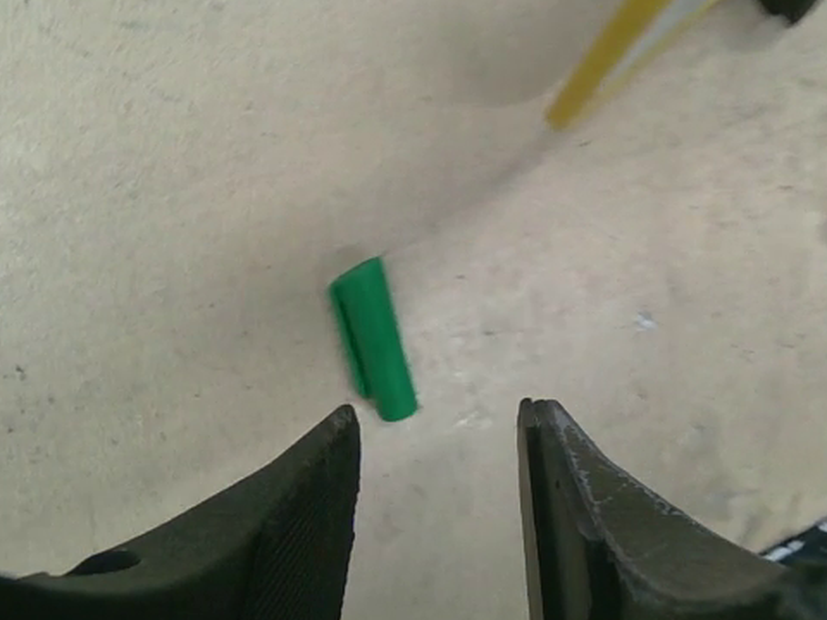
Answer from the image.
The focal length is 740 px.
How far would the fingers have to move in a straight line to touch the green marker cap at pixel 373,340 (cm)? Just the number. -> 4.6
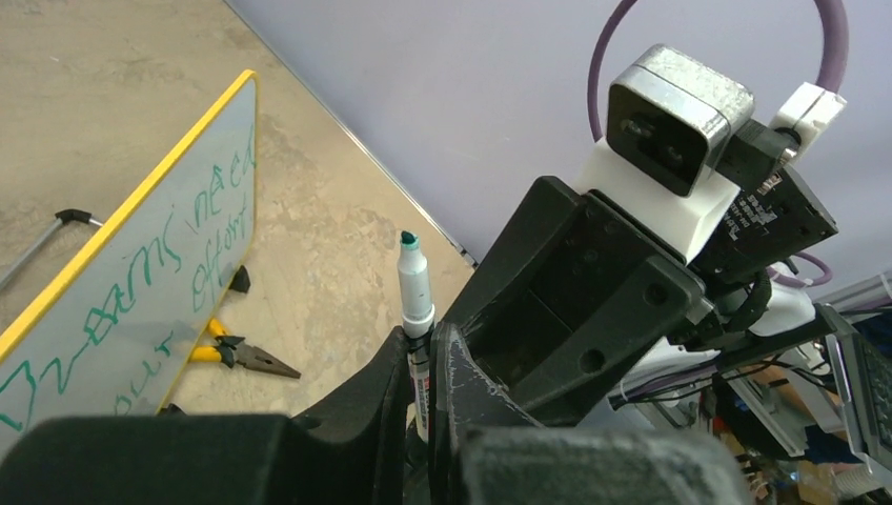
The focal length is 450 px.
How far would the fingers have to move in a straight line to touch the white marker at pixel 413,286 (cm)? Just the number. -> 3.3
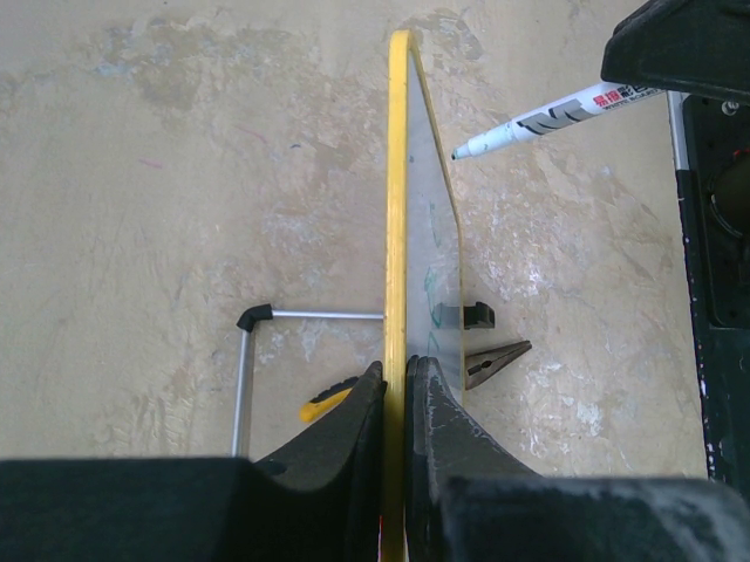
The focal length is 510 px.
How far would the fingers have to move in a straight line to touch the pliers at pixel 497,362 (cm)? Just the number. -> 20.8
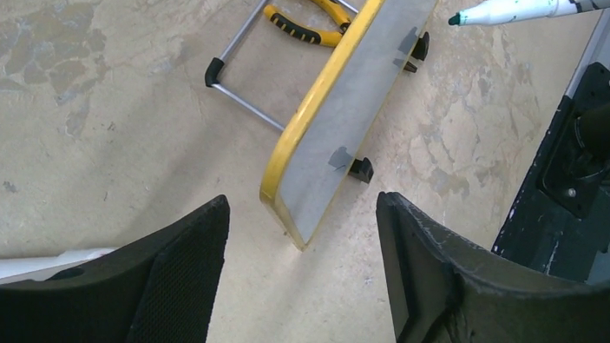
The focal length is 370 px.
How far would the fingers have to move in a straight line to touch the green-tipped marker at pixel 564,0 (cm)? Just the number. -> 10.9
